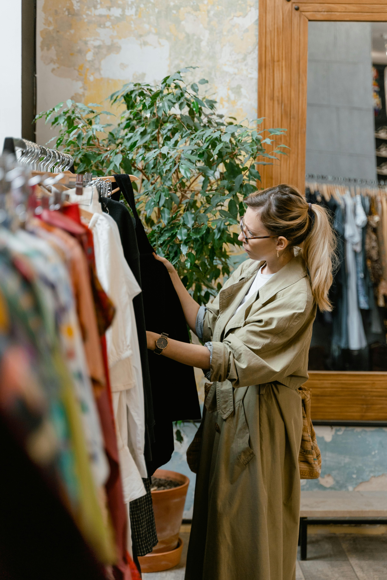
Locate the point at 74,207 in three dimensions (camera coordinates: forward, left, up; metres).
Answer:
(0.72, 0.18, 0.13)

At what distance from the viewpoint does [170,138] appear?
1.94 m

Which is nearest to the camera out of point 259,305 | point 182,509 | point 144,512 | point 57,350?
point 57,350

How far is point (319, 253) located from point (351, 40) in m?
1.51

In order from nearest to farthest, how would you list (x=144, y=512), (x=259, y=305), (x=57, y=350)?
1. (x=57, y=350)
2. (x=144, y=512)
3. (x=259, y=305)

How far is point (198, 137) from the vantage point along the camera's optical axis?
1.76 meters

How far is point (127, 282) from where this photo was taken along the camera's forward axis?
3.00 ft

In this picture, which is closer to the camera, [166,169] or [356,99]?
[166,169]

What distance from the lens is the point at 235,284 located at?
5.91ft

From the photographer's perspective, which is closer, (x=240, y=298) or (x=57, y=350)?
(x=57, y=350)

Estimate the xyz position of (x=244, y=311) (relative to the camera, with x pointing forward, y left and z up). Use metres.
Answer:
(1.65, -0.18, -0.08)

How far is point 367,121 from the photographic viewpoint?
2.50 meters

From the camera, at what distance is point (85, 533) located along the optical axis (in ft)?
1.60

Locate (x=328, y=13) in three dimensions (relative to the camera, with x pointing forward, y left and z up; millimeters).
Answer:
(2412, -702, 1438)

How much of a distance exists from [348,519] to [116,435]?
1932 millimetres

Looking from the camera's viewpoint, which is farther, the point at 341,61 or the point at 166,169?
the point at 341,61

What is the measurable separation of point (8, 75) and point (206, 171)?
3.49ft

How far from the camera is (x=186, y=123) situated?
1901 millimetres

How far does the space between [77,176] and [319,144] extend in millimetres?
1835

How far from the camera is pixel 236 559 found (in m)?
1.57

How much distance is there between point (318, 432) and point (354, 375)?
37cm

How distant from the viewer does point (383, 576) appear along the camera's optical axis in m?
2.15

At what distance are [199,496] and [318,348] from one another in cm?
118
